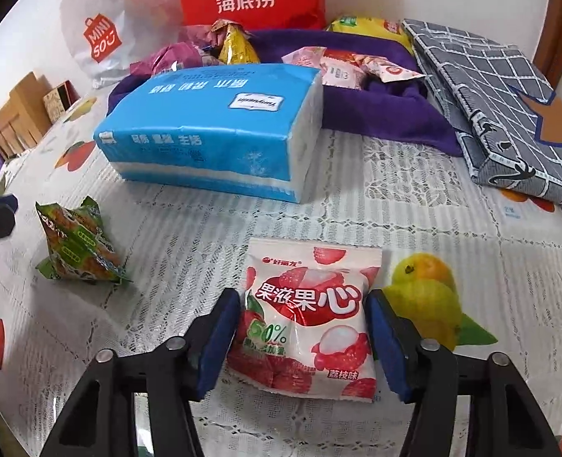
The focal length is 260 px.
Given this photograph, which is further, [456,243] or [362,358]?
[456,243]

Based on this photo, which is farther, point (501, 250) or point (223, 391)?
point (501, 250)

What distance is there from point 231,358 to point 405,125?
0.193 meters

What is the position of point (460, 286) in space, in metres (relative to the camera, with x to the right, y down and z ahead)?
(0.099, 0.033, 0.114)

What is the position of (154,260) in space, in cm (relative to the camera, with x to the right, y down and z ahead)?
(-7.8, 1.9, 14.2)

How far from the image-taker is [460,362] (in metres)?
0.061

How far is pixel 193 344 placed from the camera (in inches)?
2.97

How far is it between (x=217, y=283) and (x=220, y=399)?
0.198ft

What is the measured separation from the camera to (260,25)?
0.297m

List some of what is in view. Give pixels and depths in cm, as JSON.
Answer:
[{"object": "desk", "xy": [402, 204], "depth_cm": 14.9}, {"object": "folded checked cloth", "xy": [505, 111], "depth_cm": 17.0}]

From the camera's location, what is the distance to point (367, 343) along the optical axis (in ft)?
0.302

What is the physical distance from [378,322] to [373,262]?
3.4cm

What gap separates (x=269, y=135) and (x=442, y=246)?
115 mm

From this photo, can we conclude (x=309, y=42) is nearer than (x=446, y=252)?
No

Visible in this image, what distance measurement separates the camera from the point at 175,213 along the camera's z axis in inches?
6.33

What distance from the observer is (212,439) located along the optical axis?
0.084 m

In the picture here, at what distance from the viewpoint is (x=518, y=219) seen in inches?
5.14

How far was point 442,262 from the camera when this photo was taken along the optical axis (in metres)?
0.124
